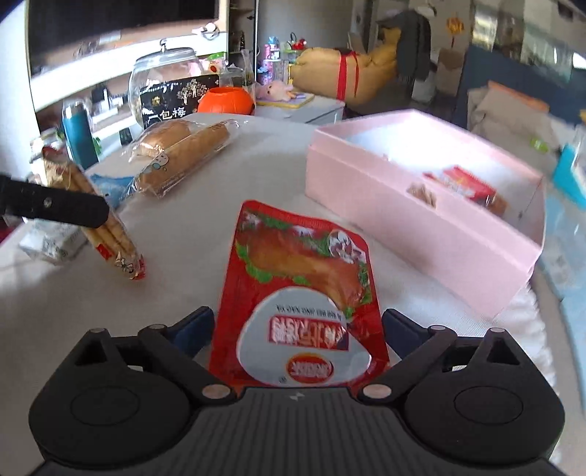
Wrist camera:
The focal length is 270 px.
Q1. What's the depth to pixel <386, 119>?
A1. 276 millimetres

Q2. How far from the camera would you say pixel <309, 163> is?
A2. 231 millimetres

Q3. Check which of pixel <157, 74> and pixel <492, 245> is farther from the camera.
A3. Pixel <157, 74>

Q4. Estimate how far from the lens pixel <491, 298> is.
A4. 148 millimetres

